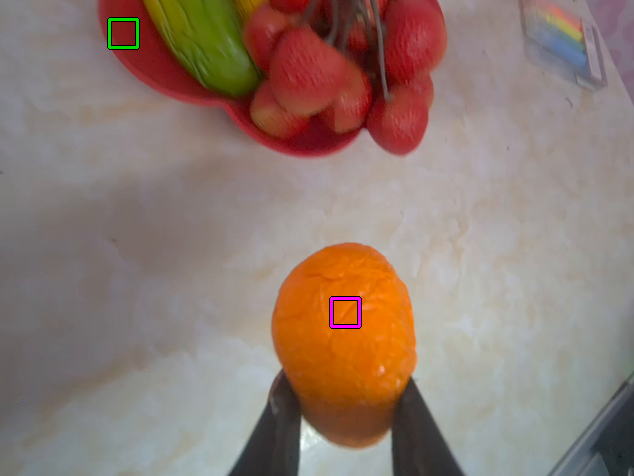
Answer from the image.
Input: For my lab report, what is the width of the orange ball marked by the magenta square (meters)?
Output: 0.035
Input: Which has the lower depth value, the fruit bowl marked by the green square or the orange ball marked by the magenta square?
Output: orange ball
